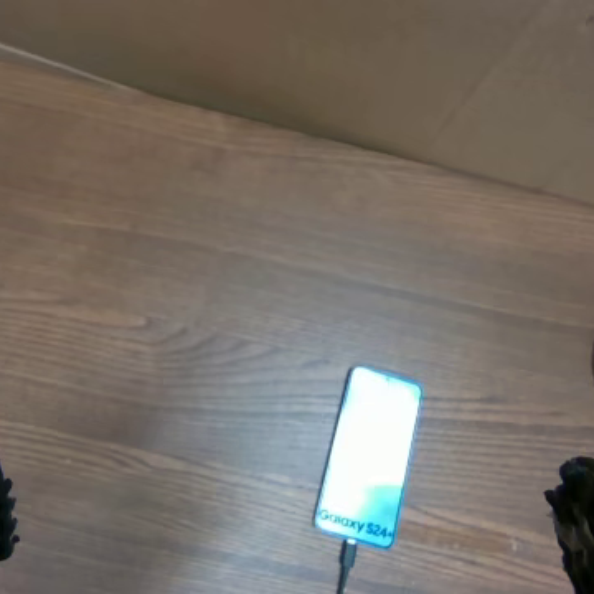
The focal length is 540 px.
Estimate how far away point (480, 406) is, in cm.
54.7
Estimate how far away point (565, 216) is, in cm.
63.2
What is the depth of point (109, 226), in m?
0.553
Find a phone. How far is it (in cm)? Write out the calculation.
Pixel: (365, 472)
Endpoints: (352, 539), (388, 373)
Span in the image = √((388 - 352)² + (539 - 373)²) = 170 px
Actual span ≈ 15.8 cm
Distance = focal length · actual span / span in the image = 540 · 15.8 / 170 = 50.2 cm
